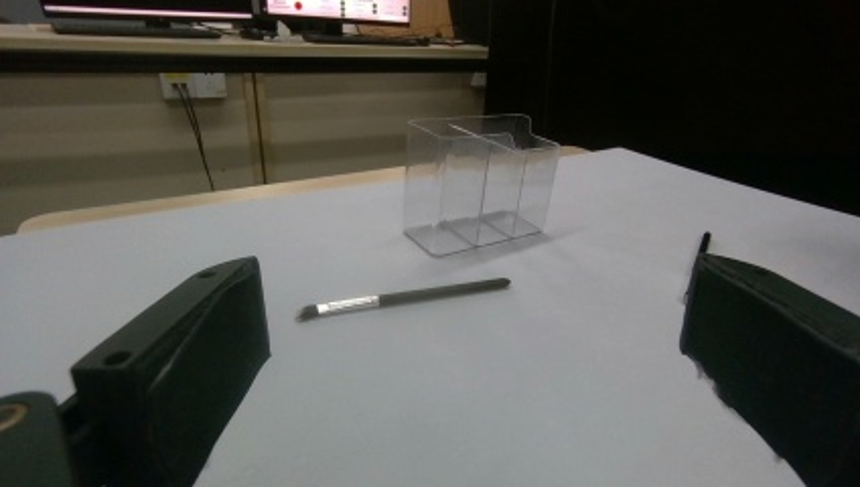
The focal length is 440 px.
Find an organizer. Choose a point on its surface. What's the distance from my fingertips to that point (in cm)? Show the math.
Where the fingertips would meet: pixel (468, 272), depth ≈ 11.4 cm
Organizer: pixel (481, 165), depth ≈ 34.5 cm
Ahead = object depth - fingertip depth = 34.5 - 11.4 = 23.1 cm
Right of the fingertips ≈ 3.0 cm
Down from the fingertips ≈ -6.9 cm
Total distance = √(ahead² + right² + down²) = √(23.1² + 3.0² + (-6.9)²) = 24.3 cm
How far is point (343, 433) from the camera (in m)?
0.208
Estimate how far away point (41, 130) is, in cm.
111.8
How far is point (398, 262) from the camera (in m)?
0.355
